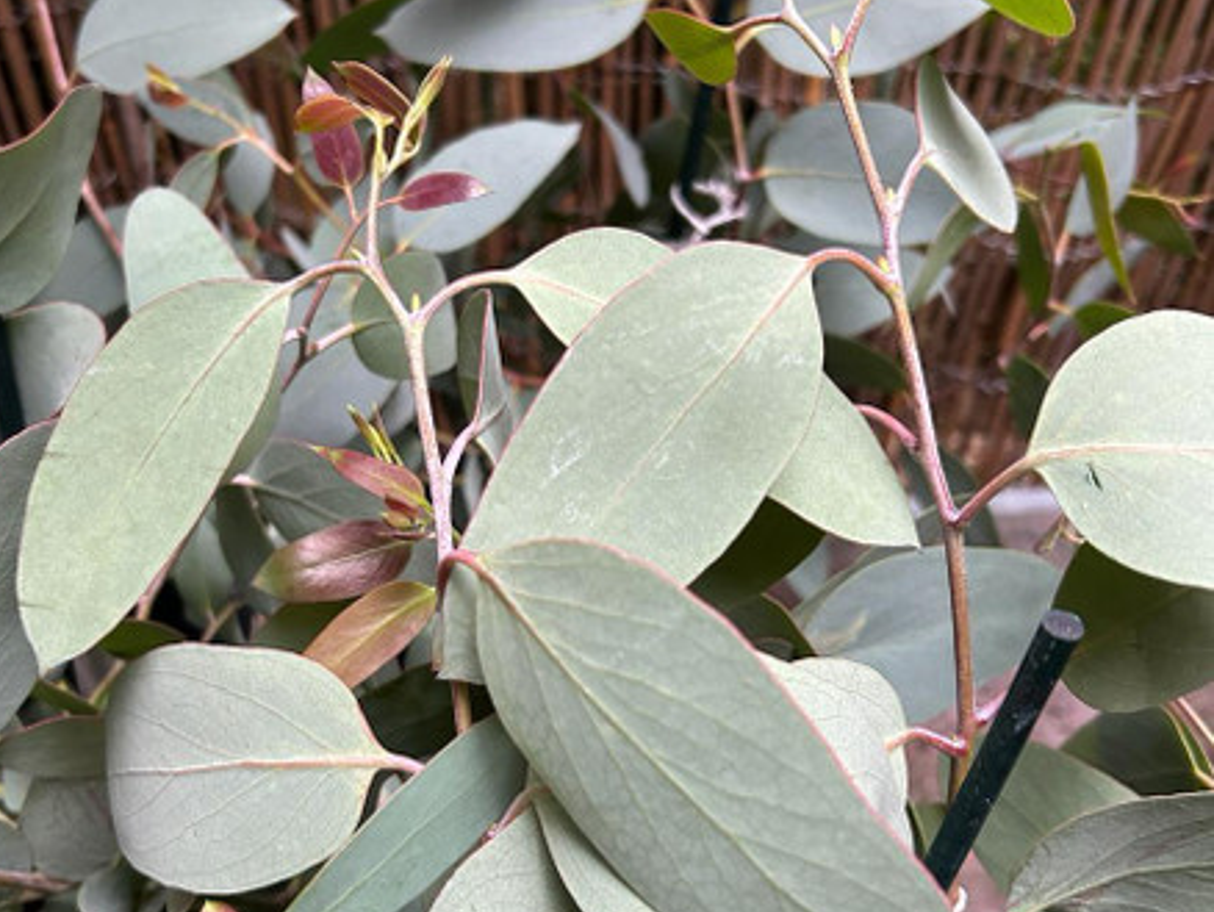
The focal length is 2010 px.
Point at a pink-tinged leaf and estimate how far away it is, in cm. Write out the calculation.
Location: (336, 561)
Edge pixels: (256, 583), (414, 541)
Size in pixels = √((414 − 256)² + (583 − 541)²) = 163 px
Actual size ≈ 3.1 cm
Depth = focal length × actual size ÷ size in pixels = 2010 × 3.1 ÷ 163 = 38.2 cm
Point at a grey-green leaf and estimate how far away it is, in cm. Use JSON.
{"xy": [716, 791], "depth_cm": 31.0}
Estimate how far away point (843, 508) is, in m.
0.362
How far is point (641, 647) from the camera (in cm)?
31.5
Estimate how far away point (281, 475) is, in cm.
44.6
